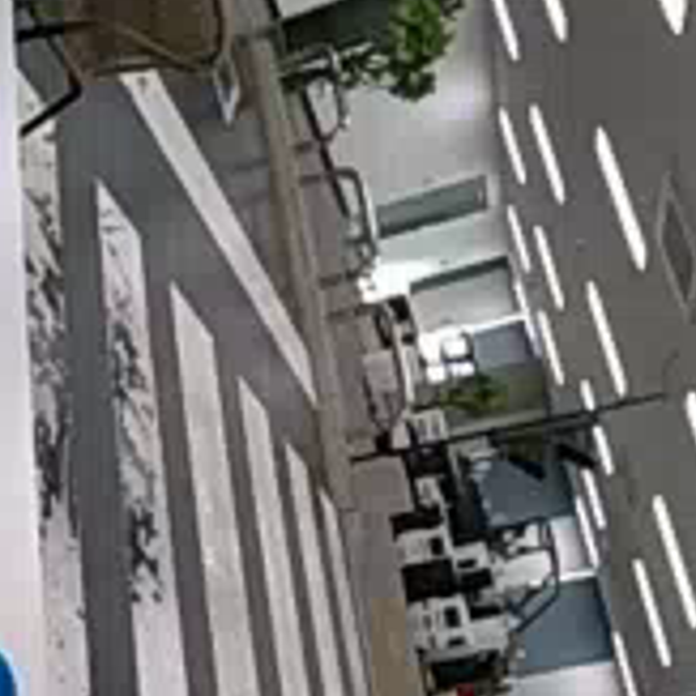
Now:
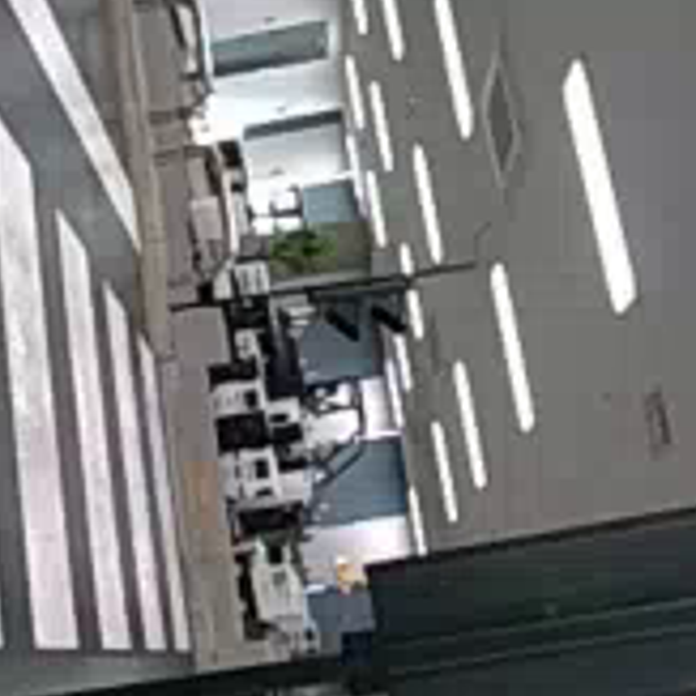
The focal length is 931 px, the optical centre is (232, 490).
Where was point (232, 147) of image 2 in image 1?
[400, 302]
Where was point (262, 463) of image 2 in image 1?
[452, 611]
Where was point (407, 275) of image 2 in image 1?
[591, 410]
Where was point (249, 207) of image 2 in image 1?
[421, 356]
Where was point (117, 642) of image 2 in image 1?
out of view
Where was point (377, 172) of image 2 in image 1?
[549, 313]
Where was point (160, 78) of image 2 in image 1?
[327, 246]
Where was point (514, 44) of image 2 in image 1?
[685, 175]
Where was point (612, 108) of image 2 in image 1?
out of view
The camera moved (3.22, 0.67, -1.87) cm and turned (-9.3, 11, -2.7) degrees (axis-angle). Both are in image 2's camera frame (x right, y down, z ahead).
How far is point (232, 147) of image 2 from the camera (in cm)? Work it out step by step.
Same point in image 1: (400, 302)
Lens distortion: small
With the camera's turn undone = (400, 302) rotated by (9.3, -11, 2.7) degrees = (235, 147)
Parallax in x = 235 - 232 = 3 px, too small to triangulate
Estimated depth ~ 756.3 cm
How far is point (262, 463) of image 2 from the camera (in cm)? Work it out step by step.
Same point in image 1: (452, 611)
Lens distortion: small
With the camera's turn undone = (452, 611) rotated by (9.3, -11, 2.7) degrees = (266, 463)
Parallax in x = 266 - 262 = 4 px, too small to triangulate
Estimated depth ~ 816.5 cm
